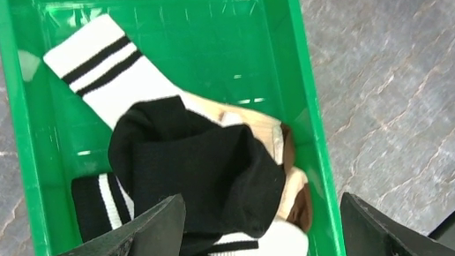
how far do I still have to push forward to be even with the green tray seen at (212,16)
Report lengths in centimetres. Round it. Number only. 26
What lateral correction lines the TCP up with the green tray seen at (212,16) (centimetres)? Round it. 5 to the left
